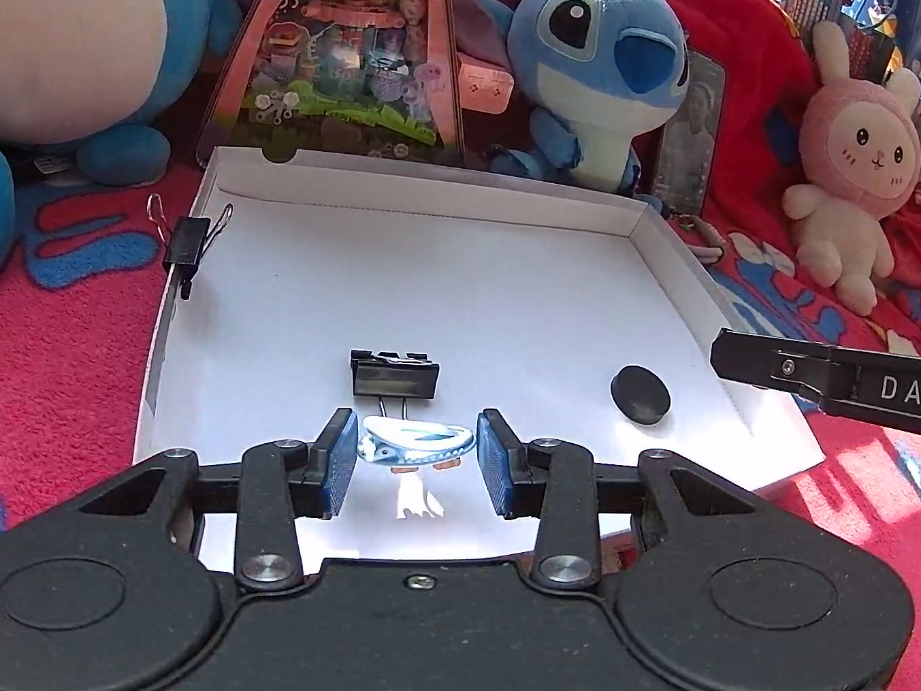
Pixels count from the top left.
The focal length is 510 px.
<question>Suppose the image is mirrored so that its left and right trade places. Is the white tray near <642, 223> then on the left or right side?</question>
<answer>Left.</answer>
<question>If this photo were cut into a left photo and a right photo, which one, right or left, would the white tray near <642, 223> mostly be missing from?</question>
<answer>Left.</answer>
